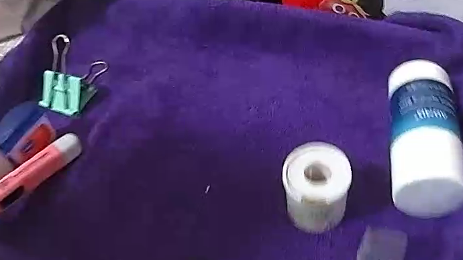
Question: If the wrist turned the camera toward the white tape roll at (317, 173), would it be turning right or left?
Answer: right

Question: Suppose the robot picks up the white tape roll, then the white bottle at (429, 179). Which way does its hand move between the picks, right or left?
Answer: right

